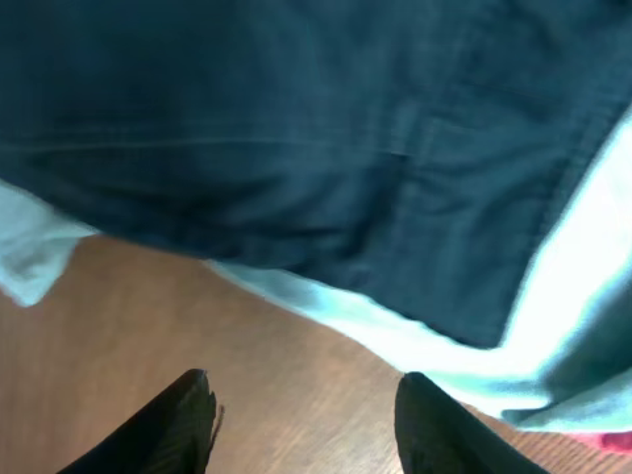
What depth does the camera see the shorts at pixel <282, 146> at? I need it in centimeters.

13.4

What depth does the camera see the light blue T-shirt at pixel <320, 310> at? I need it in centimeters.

15.6

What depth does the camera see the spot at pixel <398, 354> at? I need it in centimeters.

16.3

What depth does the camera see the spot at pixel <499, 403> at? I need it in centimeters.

15.8

